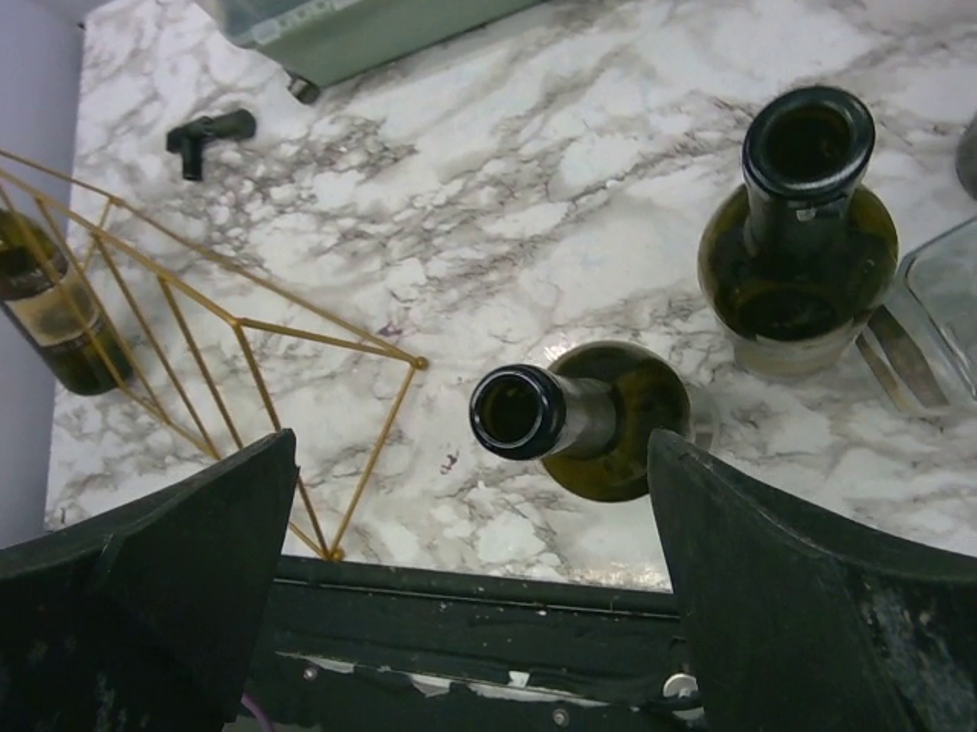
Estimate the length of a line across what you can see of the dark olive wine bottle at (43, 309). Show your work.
True size ~ 7.2 cm
Edge pixels: (19, 328), (81, 281)
Size in the image = sqrt((81 - 19)**2 + (328 - 281)**2) = 78 px
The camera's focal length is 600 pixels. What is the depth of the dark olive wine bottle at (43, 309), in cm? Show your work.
Distance = focal length * true size / size in the image = 600 * 7.2 / 78 = 55.4 cm
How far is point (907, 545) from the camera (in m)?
0.079
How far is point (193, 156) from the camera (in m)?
0.671
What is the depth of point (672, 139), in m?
0.454
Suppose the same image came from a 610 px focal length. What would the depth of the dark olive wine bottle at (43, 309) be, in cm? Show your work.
Distance = focal length * true size / size in the image = 610 * 7.2 / 78 = 56.3 cm
